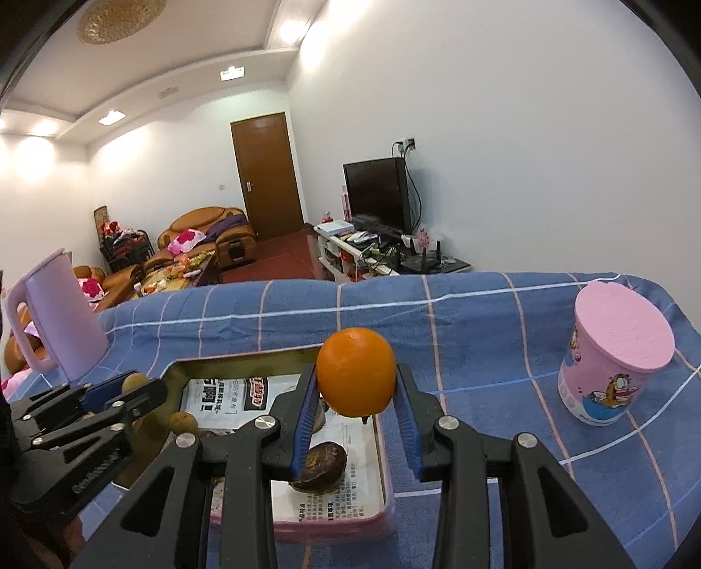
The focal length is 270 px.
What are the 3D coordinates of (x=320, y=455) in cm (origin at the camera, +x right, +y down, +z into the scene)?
(-2.1, 9.8, 15.0)

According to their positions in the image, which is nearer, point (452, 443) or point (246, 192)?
point (452, 443)

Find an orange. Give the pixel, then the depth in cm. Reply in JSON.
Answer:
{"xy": [356, 379], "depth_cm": 10.2}

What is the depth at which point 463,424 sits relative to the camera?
72 mm

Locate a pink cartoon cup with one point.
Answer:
(613, 349)

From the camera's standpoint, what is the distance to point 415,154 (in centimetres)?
137.0

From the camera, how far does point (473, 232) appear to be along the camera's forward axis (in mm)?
1181

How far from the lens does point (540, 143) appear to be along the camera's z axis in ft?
2.186

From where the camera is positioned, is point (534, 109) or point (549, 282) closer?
point (549, 282)

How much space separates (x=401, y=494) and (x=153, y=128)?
4.976m

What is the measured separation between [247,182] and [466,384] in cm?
440.4

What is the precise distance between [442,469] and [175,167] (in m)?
4.644

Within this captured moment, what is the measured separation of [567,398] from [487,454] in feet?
0.576

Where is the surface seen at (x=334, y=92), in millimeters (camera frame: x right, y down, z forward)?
(-184, -1988, 1982)

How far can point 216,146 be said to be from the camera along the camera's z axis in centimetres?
329.1

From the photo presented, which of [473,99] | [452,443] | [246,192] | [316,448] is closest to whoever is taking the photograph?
[452,443]

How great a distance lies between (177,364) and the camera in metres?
0.226

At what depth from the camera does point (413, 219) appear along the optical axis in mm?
1584

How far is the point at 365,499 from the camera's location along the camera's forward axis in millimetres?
138
